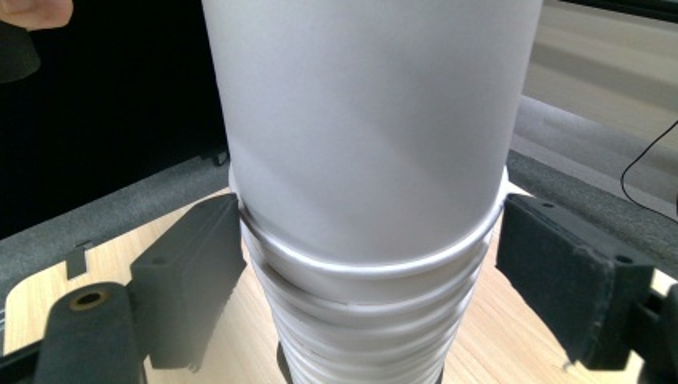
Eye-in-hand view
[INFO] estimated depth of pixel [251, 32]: 2 inches
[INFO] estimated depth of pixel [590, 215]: 49 inches
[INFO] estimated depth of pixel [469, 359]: 12 inches
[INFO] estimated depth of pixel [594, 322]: 3 inches
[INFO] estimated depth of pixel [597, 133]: 61 inches
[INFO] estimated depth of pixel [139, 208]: 54 inches
